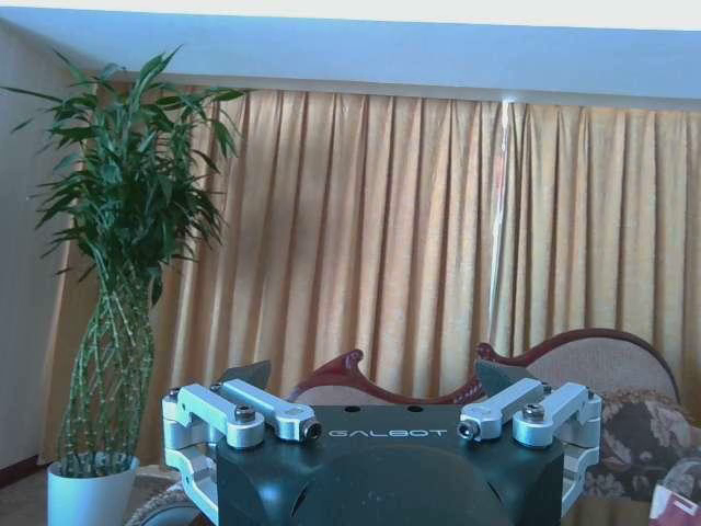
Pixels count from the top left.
Depth to the spot at [675, 145], please. (in meters) Leave out the unit.
2.44
Are the camera and the spot at [256, 321] separated by more than 5 m?
No.
Would you say the spot at [467, 221] lies more than 1.2 m from where the camera is?
Yes.
distance camera the spot at [257, 356]
(in meters) Leave out the unit.
2.42
Has the spot at [413, 330] got more than 3.9 m of space between it and the camera?
No.
Let me know whether the spot at [172, 359] is farther from the camera than 1.4 m.
Yes.
